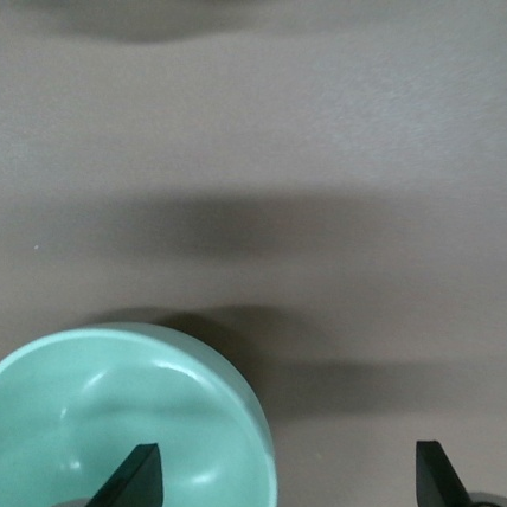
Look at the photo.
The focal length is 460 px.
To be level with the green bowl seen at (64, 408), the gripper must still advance 0.065 m.
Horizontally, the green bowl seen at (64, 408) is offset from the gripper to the left.
